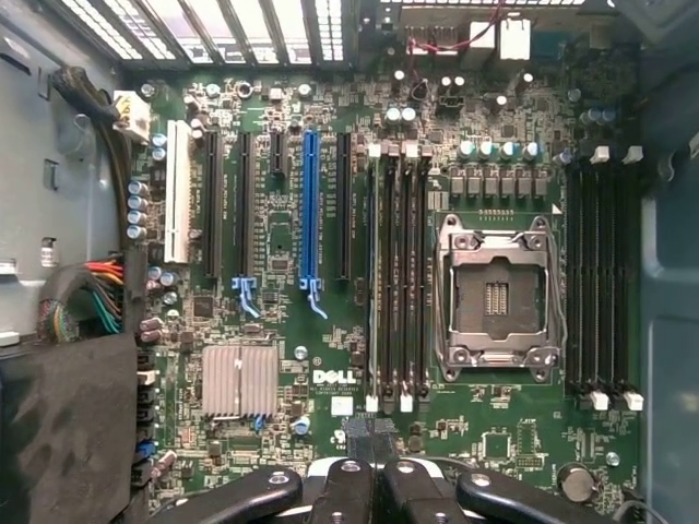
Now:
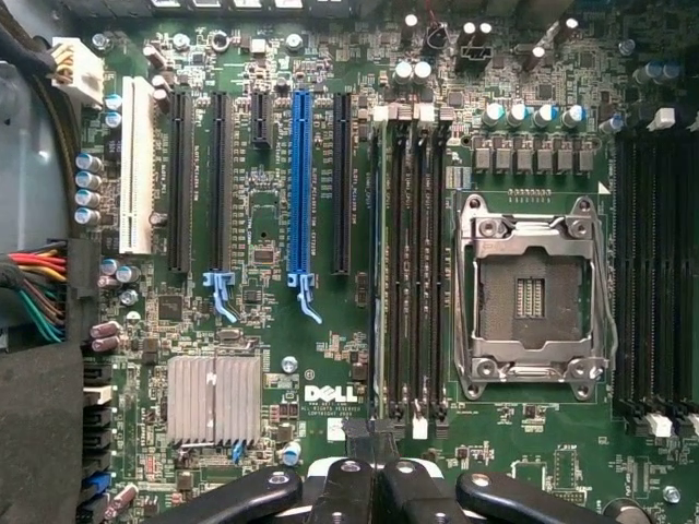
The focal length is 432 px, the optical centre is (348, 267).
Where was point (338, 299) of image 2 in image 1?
[340, 299]
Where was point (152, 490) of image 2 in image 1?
[188, 456]
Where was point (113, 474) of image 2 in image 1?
[155, 443]
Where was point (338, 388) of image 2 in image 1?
[340, 372]
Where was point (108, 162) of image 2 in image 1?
[153, 187]
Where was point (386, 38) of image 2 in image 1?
[379, 87]
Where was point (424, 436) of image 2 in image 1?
[409, 409]
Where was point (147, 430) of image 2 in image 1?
[184, 407]
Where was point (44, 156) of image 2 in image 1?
[103, 183]
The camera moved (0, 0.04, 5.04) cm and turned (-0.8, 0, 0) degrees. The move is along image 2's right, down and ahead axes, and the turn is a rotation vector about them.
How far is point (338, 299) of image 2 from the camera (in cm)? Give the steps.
Same point in image 1: (340, 299)
Lens distortion: small
Without the rotation = (340, 299) rotated by (0.8, 0, 0) degrees = (340, 293)
Shift in y = 293 - 299 = -6 px, too small to triangulate
Depth by eye ≈ 21.9 cm
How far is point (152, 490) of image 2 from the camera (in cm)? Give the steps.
Same point in image 1: (188, 456)
Lens distortion: small
Without the rotation = (188, 456) rotated by (0.8, 0, 0) degrees = (189, 449)
Shift in y = 449 - 490 = -41 px
Pixels from centre = 449 - 267 = 182 px
Depth = (focal length × move down - pixels from centre × move ahead) / shift = (432 × 0.04 - 182 × 5.04) / (-41) = (17.28 - 917.28) / (-41) = -900 / (-41) = 22.0 cm
